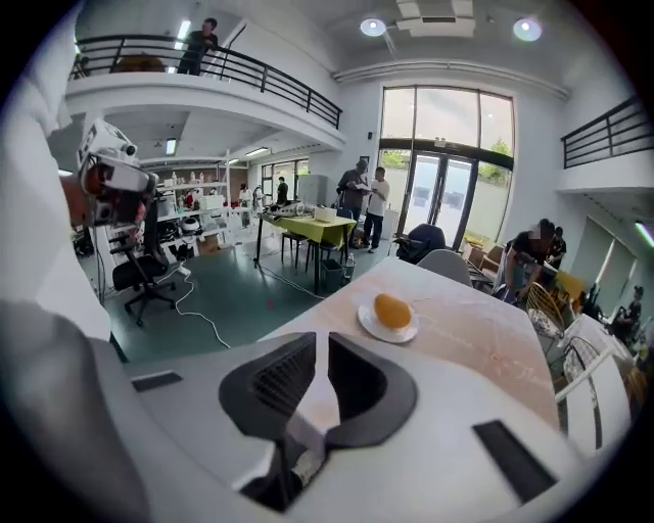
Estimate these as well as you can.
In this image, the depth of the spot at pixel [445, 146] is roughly 2.69 m.
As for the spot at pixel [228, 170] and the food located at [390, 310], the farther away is the spot at pixel [228, 170].
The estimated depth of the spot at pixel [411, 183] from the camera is 3.53 m.
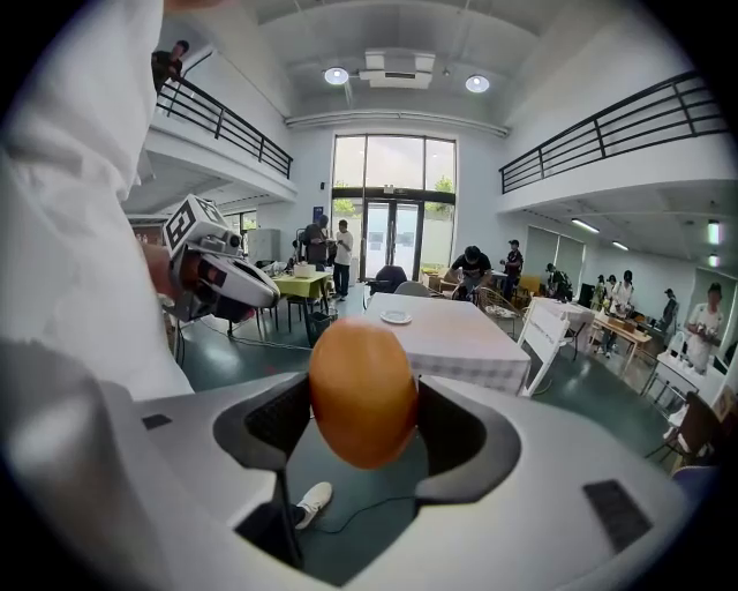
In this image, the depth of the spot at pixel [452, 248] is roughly 4.47 m.
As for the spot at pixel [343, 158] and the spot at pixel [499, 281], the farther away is the spot at pixel [343, 158].
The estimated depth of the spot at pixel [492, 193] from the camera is 3.83 m.
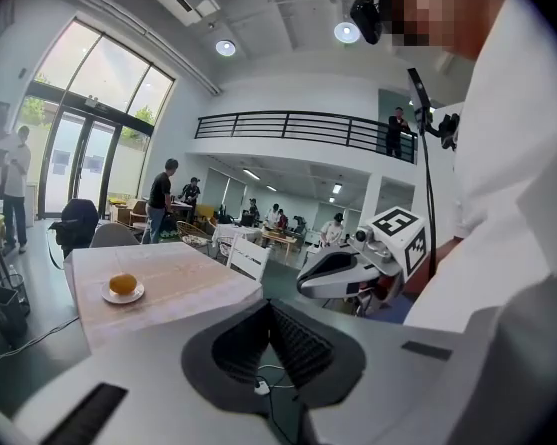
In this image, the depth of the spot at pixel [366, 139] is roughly 2.88 m.
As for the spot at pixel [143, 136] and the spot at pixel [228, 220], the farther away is the spot at pixel [228, 220].
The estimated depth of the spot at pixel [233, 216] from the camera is 6.30 m.
